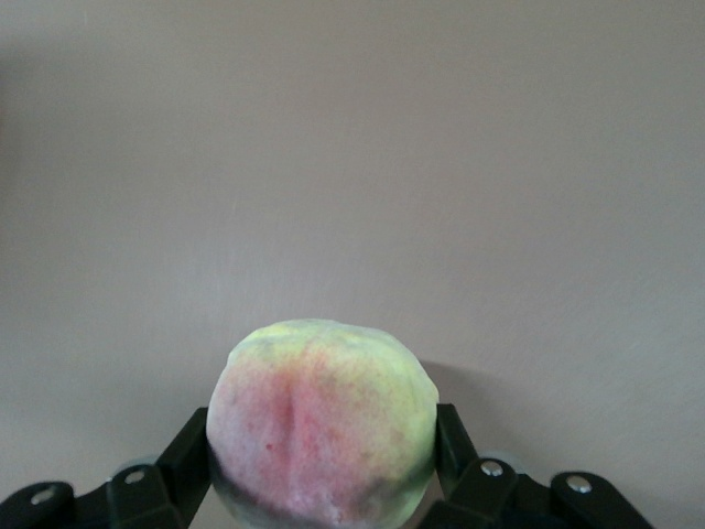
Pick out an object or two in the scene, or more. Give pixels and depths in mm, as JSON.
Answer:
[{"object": "peach", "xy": [322, 423], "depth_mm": 119}]

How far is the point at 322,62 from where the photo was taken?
27.6 centimetres

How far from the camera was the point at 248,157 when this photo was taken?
0.269 m

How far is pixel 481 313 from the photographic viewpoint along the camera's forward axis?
0.205 m

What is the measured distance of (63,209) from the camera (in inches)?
11.74

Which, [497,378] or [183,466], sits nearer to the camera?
[183,466]

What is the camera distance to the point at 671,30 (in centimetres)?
22.1

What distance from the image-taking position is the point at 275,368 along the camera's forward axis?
0.127 meters

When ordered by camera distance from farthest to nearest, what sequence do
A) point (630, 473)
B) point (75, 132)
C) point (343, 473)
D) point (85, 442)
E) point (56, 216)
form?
point (75, 132) > point (56, 216) > point (85, 442) > point (630, 473) > point (343, 473)

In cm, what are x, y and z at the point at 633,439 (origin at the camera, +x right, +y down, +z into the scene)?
(11.5, 7.2, 17.5)

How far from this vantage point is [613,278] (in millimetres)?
195

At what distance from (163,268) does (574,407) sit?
234 millimetres

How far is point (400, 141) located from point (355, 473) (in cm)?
18.3

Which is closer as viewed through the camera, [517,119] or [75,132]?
[517,119]

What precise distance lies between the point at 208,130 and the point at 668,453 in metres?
0.302

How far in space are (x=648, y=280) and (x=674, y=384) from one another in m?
0.045

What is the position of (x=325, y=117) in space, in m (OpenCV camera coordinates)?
(-0.018, -0.092, 0.263)

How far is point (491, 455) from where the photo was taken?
0.608 ft
